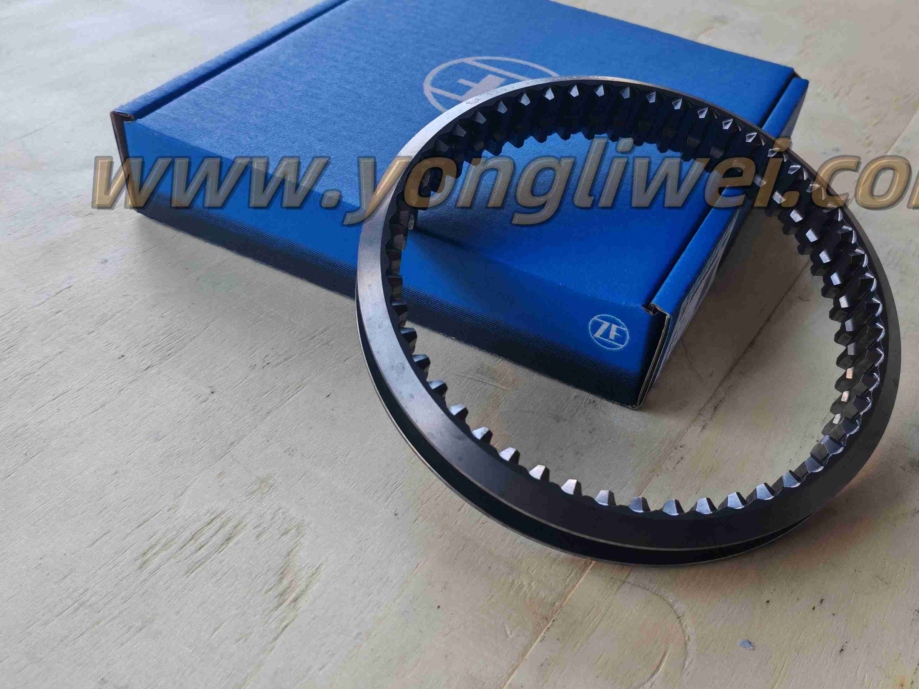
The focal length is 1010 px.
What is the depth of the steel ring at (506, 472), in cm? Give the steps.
Edges: (358, 325), (899, 325)
Actual span: about 16.7 cm
Span in the image = 899 - 358 = 541 px
Depth = focal length * actual span / span in the image = 1010 * 16.7 / 541 = 31.2 cm
